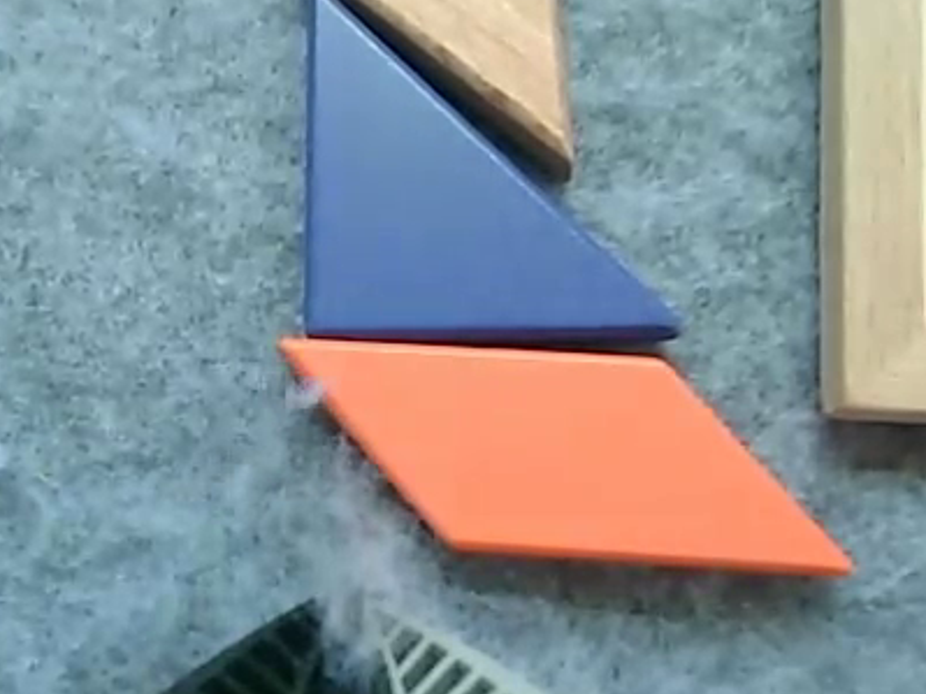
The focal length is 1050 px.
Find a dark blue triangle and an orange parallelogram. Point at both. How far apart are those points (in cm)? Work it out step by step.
Dark blue triangle: at (432, 237), depth ≈ 13.0 cm
Orange parallelogram: at (546, 456), depth ≈ 12.5 cm
Difference across the image ≈ 3.0 cm
Depth difference = 13.0 - 12.5 = 0.5 cm
Straight-line distance = √(difference across the image² + depth difference²) = √(3.0² + 0.5²) = 3.0 cm
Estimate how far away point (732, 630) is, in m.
0.131
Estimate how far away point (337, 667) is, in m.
0.129
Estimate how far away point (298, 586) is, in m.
0.134
